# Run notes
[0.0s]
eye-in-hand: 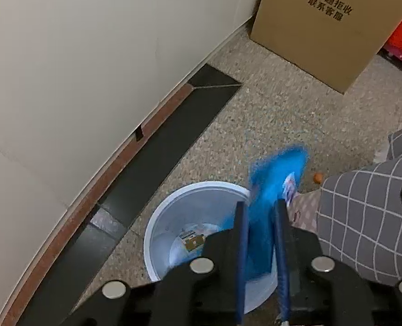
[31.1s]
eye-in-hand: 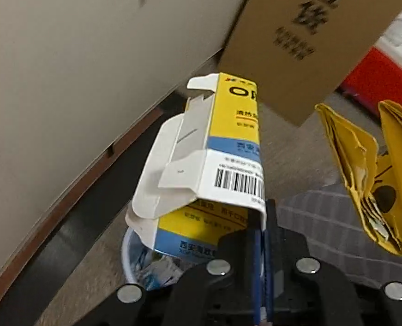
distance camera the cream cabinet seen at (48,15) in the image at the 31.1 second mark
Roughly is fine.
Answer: Close to 31 centimetres.
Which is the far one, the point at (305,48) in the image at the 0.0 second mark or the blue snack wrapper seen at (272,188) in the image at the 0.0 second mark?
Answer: the point at (305,48) in the image at the 0.0 second mark
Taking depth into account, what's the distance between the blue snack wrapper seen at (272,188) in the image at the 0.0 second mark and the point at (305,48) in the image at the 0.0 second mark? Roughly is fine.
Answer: About 95 centimetres apart.
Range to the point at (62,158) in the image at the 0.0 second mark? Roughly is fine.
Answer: Somewhere near 54 centimetres.
